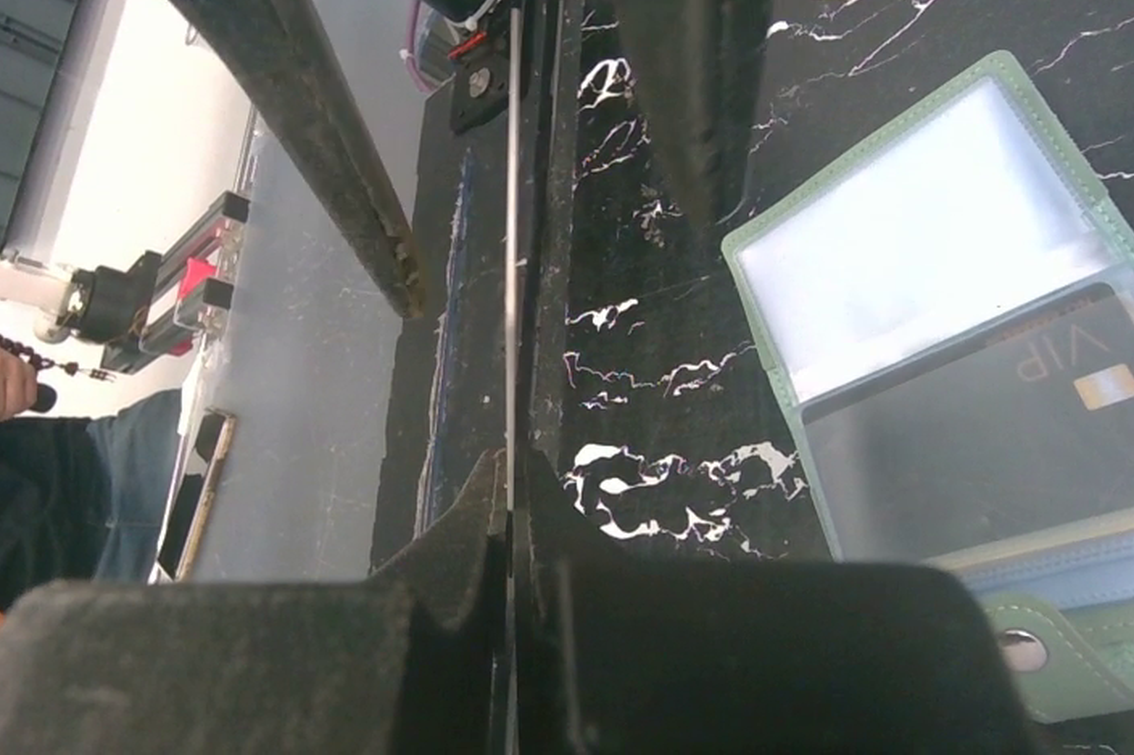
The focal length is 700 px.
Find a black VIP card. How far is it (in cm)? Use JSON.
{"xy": [1022, 433], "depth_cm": 17.7}
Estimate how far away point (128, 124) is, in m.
2.141
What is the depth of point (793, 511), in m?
0.231
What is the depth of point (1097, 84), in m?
0.194
